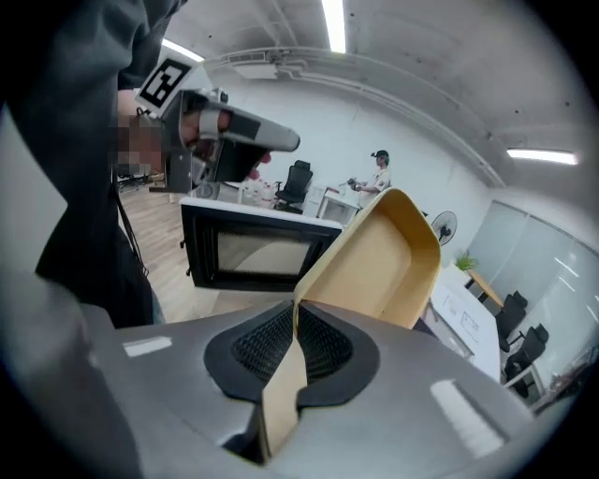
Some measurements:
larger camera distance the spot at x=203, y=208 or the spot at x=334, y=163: the spot at x=334, y=163
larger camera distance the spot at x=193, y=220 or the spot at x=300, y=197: the spot at x=300, y=197
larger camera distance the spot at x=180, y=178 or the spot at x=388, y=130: the spot at x=388, y=130
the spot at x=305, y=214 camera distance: 10.7 ft
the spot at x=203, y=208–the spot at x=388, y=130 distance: 11.9 ft
